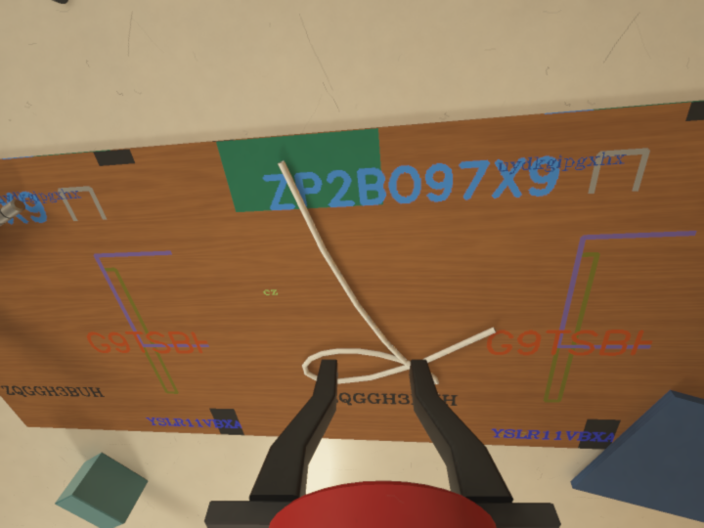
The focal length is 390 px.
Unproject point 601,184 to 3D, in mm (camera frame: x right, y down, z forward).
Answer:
(103, -33, 160)

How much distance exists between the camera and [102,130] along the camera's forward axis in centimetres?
17.3

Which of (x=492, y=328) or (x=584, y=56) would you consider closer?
(x=584, y=56)

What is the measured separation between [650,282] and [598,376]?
0.064 meters

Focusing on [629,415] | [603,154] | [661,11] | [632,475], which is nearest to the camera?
[661,11]

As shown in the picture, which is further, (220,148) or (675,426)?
(675,426)

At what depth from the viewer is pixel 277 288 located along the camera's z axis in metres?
0.208

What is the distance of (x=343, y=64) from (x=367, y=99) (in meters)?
0.016

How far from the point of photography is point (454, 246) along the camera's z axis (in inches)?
7.19

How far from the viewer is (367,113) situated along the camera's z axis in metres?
0.157

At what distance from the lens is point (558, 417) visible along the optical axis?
0.236 meters

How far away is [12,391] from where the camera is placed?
287 millimetres

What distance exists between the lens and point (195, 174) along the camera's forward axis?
178 mm

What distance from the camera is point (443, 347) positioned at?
0.711 feet

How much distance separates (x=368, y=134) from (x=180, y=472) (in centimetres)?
32.1

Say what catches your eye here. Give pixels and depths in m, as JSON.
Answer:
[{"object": "block", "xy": [103, 492], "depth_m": 0.309}, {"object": "tile", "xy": [655, 461], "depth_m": 0.240}]

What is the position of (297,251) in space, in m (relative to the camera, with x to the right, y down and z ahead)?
(-0.027, -0.006, 0.194)

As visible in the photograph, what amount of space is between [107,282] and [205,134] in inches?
4.41
